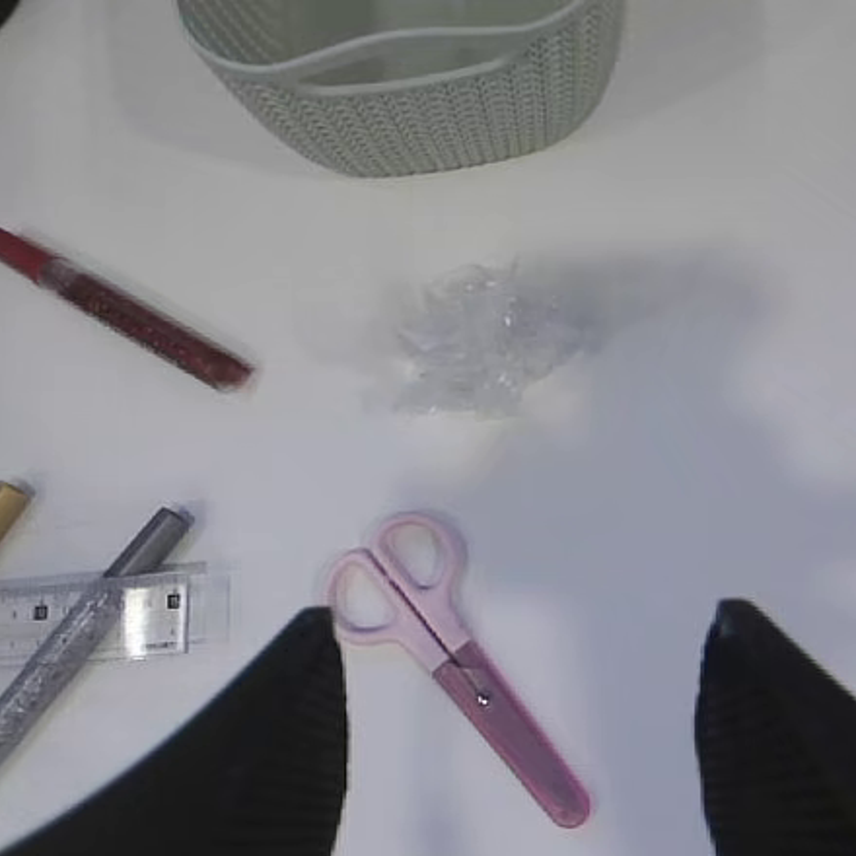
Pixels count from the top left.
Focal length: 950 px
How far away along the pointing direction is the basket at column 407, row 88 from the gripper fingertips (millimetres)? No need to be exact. About 235 mm along the axis.
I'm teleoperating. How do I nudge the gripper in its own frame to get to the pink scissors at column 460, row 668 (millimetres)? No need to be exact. Move 17 mm to the left, 140 mm down and 170 mm forward.
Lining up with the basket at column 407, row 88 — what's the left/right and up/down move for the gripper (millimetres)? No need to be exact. About 31 mm to the left and 45 mm up.
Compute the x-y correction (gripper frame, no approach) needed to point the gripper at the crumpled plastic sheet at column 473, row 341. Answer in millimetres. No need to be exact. To line the gripper up with the crumpled plastic sheet at column 473, row 341 in its own frame, it should move 12 mm to the left and 49 mm down.
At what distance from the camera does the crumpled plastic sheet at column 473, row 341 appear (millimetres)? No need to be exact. 371 mm.
